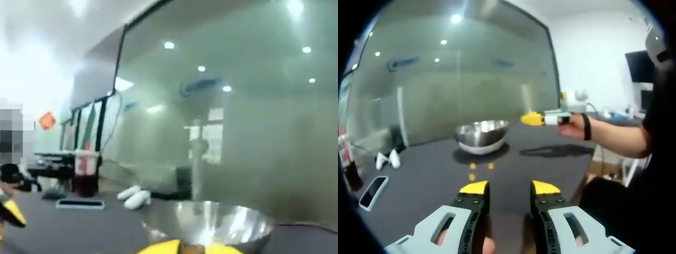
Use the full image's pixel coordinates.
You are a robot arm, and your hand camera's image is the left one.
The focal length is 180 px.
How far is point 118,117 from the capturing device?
4.613 ft

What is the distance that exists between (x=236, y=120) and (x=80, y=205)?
2.079 ft

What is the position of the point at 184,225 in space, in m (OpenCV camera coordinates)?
(0.024, 0.170, 0.277)

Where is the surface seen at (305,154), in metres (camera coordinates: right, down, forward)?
(0.429, 0.069, 0.439)

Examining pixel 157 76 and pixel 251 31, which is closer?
pixel 251 31

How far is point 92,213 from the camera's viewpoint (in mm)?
441

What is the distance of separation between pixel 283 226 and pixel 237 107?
0.463 meters

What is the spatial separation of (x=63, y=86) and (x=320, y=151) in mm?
4180

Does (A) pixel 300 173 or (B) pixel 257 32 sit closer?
(A) pixel 300 173

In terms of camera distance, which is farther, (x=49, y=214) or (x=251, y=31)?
(x=251, y=31)

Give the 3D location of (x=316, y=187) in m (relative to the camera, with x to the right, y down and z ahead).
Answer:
(0.451, 0.168, 0.388)

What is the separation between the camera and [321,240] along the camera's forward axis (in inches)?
9.21

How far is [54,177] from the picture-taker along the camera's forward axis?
149.8 centimetres

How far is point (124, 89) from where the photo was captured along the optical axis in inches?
56.06

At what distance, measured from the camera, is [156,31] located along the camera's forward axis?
125.8 cm

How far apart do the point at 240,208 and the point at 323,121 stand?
0.418m

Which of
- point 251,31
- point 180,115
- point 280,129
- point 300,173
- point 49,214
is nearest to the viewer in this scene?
point 49,214

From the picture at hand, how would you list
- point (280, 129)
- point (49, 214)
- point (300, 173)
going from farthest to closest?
point (280, 129)
point (300, 173)
point (49, 214)

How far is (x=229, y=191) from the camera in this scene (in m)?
0.630

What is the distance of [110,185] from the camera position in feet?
4.248

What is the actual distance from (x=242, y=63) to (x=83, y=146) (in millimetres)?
801

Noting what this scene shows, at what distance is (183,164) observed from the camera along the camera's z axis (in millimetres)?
829

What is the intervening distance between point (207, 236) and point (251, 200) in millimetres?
383
